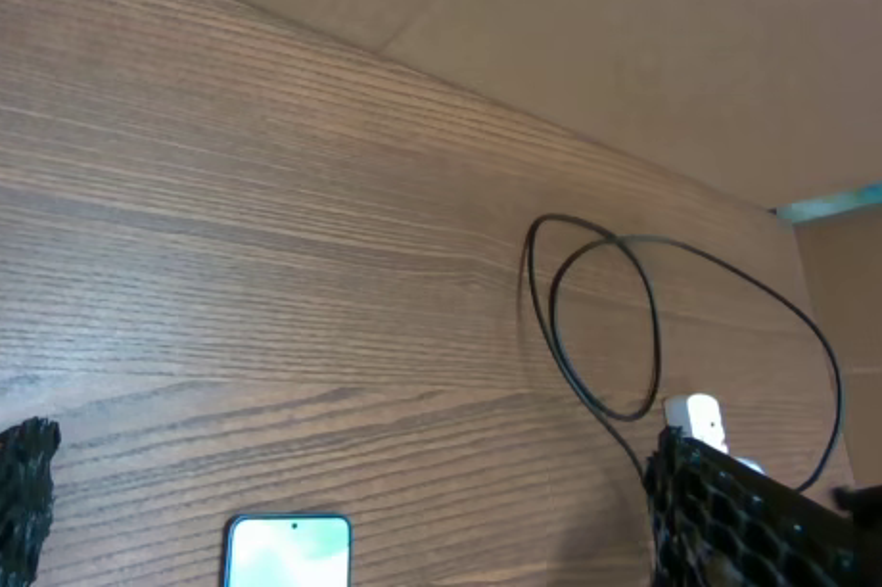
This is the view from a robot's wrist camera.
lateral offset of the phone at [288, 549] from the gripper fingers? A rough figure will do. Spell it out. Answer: Left by four centimetres
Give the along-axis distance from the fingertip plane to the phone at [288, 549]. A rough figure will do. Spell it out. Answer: Sixteen centimetres
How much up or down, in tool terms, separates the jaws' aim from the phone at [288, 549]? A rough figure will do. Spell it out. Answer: Down by twenty-three centimetres
